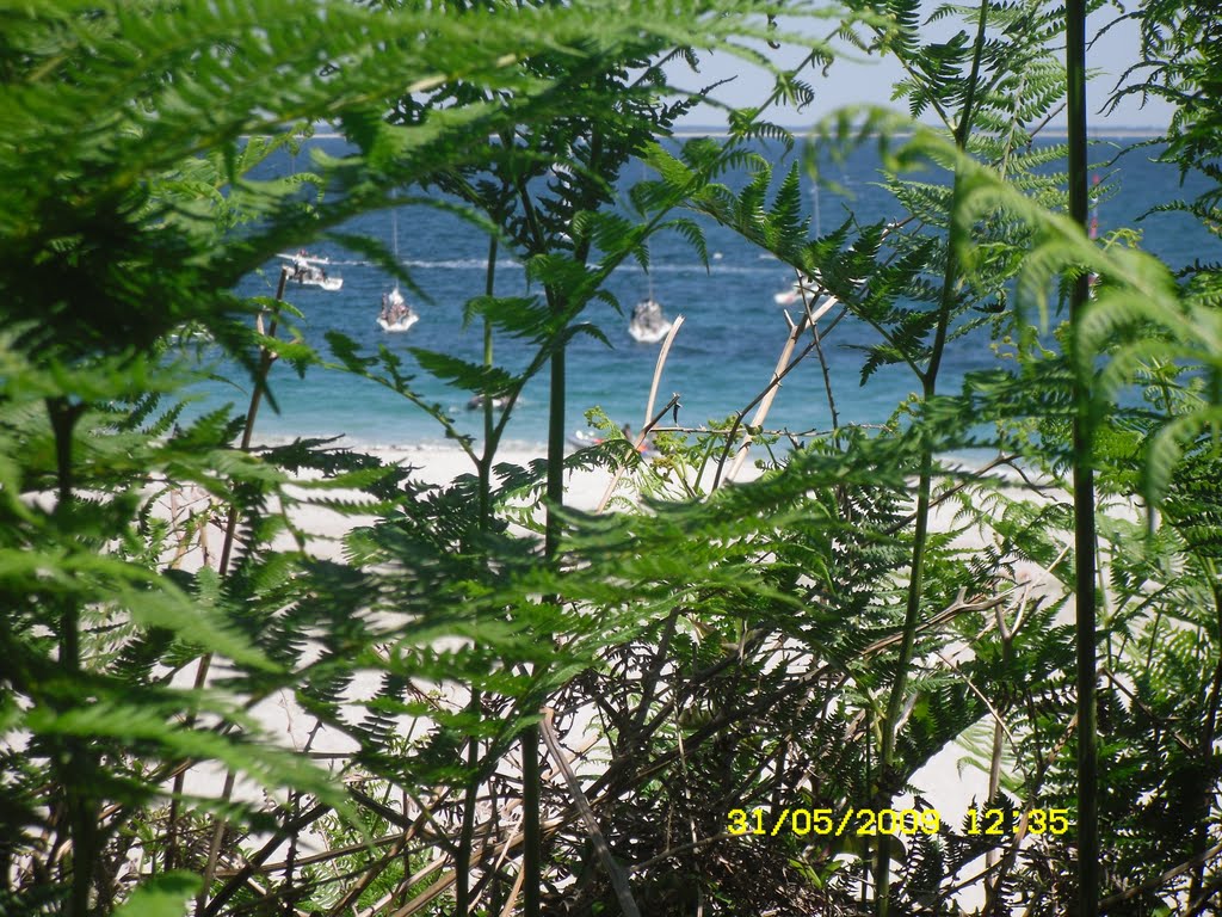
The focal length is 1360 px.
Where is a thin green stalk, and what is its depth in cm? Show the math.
Position in the image: (223, 571)
Edges: (199, 904), (283, 268)
Apparent span = sqrt((283 - 199)^2 + (904 - 268)^2) = 642 px
Real span: about 65.0 cm
Distance from the camera = focal length * real span / apparent span = 1360 * 65.0 / 642 = 137.7 cm
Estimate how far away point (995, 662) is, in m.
1.559
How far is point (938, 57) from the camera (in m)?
1.441
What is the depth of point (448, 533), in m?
1.228
